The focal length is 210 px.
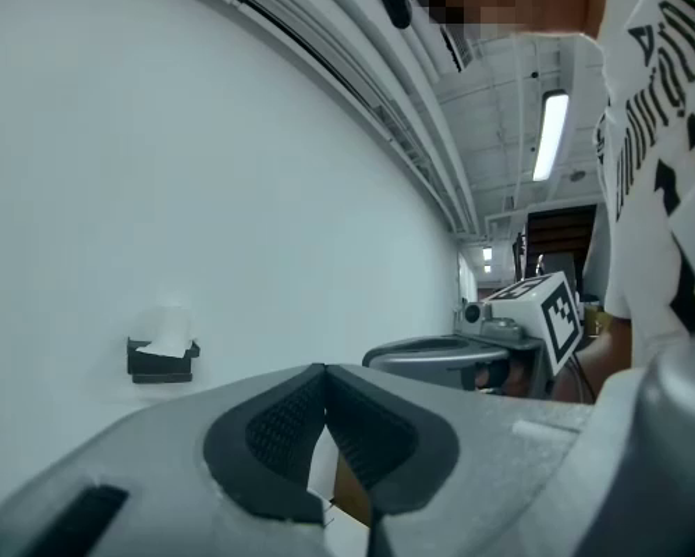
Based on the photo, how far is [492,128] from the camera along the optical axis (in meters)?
1.501

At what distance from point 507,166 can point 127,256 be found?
3148mm

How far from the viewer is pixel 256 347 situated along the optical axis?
0.635 m

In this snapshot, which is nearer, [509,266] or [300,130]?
[300,130]

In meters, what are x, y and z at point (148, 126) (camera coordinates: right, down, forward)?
(-0.545, -0.423, 0.345)

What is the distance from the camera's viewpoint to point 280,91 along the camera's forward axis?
717 mm

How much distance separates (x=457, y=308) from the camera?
3502mm

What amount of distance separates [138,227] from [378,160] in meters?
1.487

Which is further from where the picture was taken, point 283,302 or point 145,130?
point 283,302

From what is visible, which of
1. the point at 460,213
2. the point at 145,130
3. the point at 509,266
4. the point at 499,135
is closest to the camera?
the point at 145,130

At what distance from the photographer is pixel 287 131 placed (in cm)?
75.6

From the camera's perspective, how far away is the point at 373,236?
1278 mm

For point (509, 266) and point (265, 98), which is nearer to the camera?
point (265, 98)

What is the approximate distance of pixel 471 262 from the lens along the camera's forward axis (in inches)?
181.85

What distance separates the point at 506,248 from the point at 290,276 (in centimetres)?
495.4

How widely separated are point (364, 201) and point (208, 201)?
0.898 meters

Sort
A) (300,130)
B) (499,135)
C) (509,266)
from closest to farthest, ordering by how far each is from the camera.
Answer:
(300,130), (499,135), (509,266)

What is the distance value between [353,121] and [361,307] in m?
1.180

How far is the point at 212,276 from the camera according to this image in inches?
20.85

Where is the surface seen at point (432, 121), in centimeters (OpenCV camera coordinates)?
(76.6, -132.7, 149.7)

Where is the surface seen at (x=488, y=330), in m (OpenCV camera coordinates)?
(0.126, 0.048, 0.172)

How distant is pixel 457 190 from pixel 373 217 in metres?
1.565

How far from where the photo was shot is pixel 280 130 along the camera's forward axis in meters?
0.726
